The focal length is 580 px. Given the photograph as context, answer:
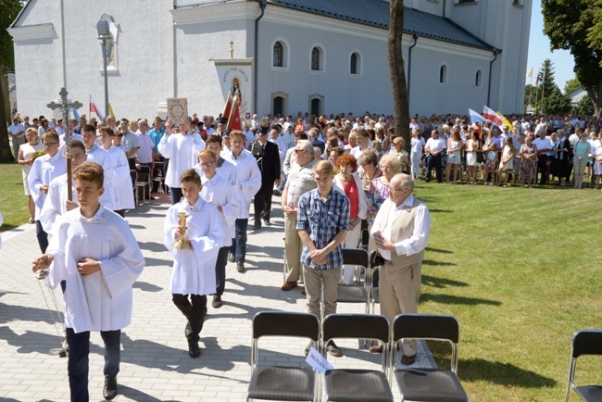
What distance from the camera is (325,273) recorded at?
6316 millimetres

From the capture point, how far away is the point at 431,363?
6.38 metres

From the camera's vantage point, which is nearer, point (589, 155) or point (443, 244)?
point (443, 244)

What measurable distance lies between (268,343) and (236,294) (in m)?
1.91

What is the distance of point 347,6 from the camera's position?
34.3 m

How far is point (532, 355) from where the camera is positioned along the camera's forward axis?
672cm

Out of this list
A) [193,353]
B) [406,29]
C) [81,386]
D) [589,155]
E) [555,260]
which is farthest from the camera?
[406,29]

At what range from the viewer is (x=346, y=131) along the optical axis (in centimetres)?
1841

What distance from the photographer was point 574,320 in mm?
7879

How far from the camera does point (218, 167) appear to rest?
8.67m

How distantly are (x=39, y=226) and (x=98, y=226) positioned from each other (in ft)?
13.3

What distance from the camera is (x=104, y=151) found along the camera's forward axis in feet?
29.8

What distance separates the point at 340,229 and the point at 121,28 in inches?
1224

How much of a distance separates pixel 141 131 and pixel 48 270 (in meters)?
12.1

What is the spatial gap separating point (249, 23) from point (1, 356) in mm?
23427

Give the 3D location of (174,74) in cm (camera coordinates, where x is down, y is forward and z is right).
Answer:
(-670, 3089, -670)

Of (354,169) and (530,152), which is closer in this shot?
(354,169)

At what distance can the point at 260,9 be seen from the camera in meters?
27.4

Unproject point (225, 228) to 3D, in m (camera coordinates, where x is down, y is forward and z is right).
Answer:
(0.38, 8.13, -1.05)

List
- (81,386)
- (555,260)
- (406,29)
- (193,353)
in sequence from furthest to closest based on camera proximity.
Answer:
(406,29) → (555,260) → (193,353) → (81,386)

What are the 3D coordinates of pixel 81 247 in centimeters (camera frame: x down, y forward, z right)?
(38, 475, -178)

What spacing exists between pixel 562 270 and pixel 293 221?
17.0 ft

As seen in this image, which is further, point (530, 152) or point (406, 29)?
point (406, 29)
